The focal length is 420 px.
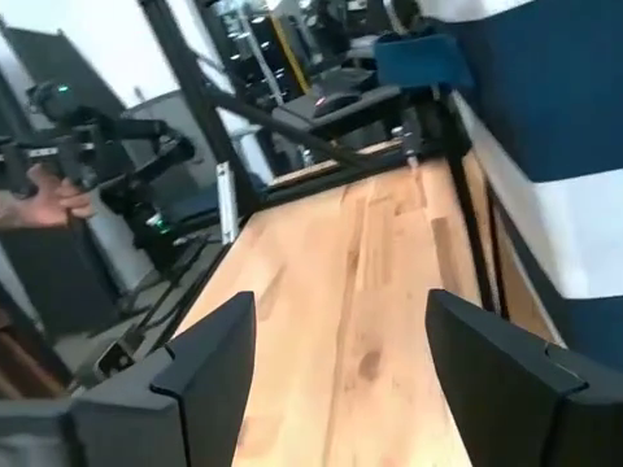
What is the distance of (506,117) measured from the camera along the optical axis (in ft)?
0.508

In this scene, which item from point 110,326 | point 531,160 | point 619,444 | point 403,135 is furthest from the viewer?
point 110,326

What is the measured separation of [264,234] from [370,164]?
0.225m

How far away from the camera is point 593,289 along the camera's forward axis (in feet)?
0.608

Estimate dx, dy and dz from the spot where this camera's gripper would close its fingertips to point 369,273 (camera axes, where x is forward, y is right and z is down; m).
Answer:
(0.351, 0.053, 0.024)

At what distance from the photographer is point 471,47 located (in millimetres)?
163

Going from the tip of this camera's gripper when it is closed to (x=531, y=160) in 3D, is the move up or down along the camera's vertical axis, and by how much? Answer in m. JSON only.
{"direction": "up", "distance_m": 0.047}

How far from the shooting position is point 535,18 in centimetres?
13.0

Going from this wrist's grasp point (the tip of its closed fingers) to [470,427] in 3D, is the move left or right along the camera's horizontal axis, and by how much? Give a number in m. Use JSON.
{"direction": "right", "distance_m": 0.022}

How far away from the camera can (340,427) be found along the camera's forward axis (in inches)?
11.54

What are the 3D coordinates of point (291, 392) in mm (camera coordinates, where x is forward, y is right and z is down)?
(342, -17, 130)

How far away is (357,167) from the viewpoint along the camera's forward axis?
752mm

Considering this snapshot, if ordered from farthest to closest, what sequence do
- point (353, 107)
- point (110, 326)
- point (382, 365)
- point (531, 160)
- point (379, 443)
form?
point (110, 326) → point (353, 107) → point (382, 365) → point (379, 443) → point (531, 160)

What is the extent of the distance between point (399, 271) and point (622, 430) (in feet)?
1.296

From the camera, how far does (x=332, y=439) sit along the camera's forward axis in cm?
28.7

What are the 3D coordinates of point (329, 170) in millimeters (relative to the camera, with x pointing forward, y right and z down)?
(794, 33, -119)

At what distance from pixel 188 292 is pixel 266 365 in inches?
9.96

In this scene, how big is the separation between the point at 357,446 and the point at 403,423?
0.034m

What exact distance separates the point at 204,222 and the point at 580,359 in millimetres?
833

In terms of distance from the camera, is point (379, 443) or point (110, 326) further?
point (110, 326)

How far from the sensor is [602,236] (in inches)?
6.65

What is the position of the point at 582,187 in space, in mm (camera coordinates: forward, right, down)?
(159, 103, -17)

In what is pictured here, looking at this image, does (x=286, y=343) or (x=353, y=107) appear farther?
(x=353, y=107)

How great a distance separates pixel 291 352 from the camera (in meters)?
0.389

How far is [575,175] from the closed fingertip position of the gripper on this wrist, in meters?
0.109

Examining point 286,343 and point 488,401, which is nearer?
point 488,401

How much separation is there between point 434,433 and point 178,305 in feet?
1.306
